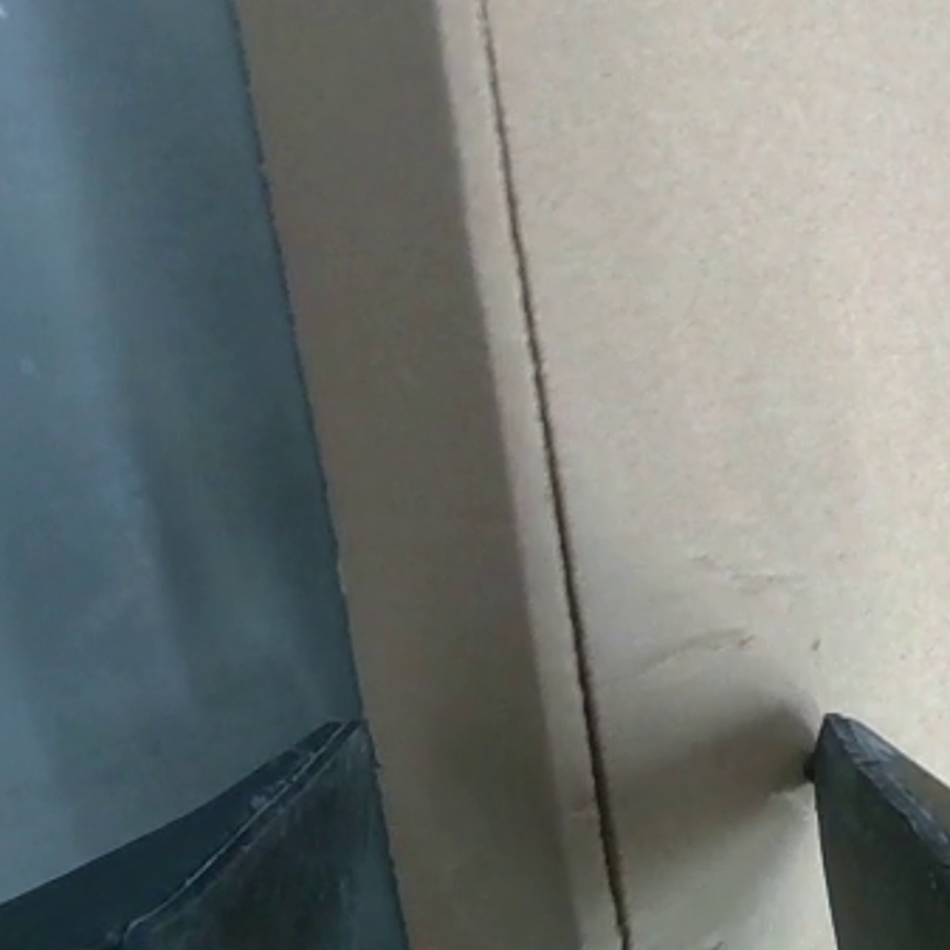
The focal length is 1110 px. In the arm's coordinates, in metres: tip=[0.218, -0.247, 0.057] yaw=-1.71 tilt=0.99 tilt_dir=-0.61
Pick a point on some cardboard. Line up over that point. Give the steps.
Cardboard: pixel (813, 317)
Going straight down, the gripper lands at: (588, 749)
Error right in the image ≈ 0.023 m
Error up in the image ≈ 0.058 m
Image right, in the arm's axes = (cos(yaw), sin(yaw)) = (cos(-1.71), sin(-1.71)) = (-0.139, -0.990)
Image up, in the arm's axes = (-sin(yaw), cos(yaw)) = (0.990, -0.139)
Move = error right × image right + error up × image up = 0.023 × (-0.139, -0.990) + 0.058 × (0.990, -0.139) = (0.054, -0.031) m
Target = tip + move = (0.218, -0.247) + (0.054, -0.031) = (0.272, -0.278) m
Length of the move = √(0.054² + (-0.031)²) = 0.062 m
Lined up before moving (within 0.02 m)? 0.062 ≥ 0.02, so no
